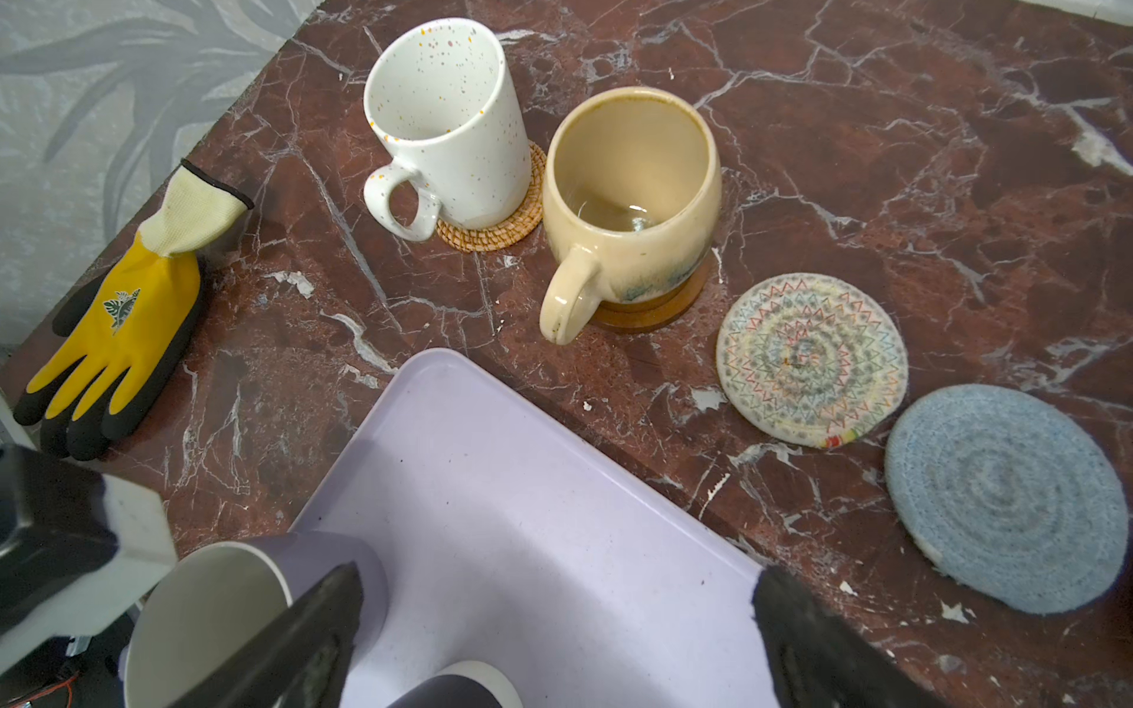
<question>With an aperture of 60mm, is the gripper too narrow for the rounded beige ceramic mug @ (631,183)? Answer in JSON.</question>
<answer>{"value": true}</answer>
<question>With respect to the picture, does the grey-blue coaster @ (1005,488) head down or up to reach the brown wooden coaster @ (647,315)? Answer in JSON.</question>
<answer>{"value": "up"}</answer>
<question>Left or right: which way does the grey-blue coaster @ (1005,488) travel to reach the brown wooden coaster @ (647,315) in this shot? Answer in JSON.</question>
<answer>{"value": "left"}</answer>
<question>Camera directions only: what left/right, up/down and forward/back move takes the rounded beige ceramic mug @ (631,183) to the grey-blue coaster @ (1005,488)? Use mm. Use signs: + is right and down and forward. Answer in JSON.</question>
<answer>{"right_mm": 190, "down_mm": 174, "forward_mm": -53}</answer>
